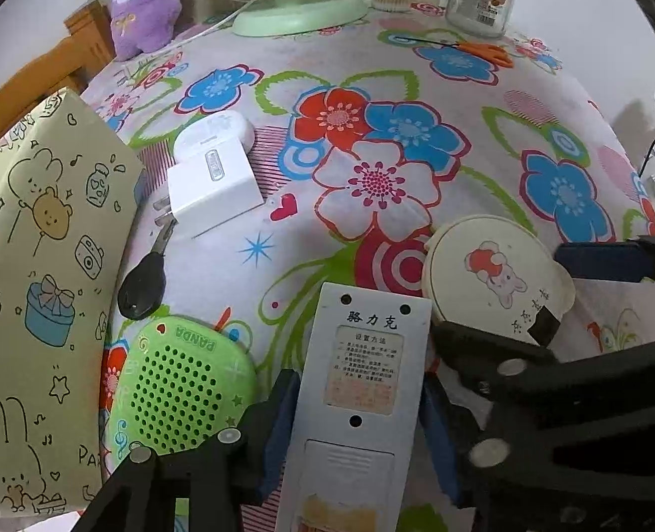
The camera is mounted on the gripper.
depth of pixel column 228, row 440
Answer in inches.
About 2.7 in
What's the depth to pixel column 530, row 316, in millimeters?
About 104 mm
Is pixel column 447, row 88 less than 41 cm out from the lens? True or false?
True
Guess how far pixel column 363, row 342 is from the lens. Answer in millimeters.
About 106 mm
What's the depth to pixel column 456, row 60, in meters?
About 0.231 m
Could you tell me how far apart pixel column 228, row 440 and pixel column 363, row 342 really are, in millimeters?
About 57 mm
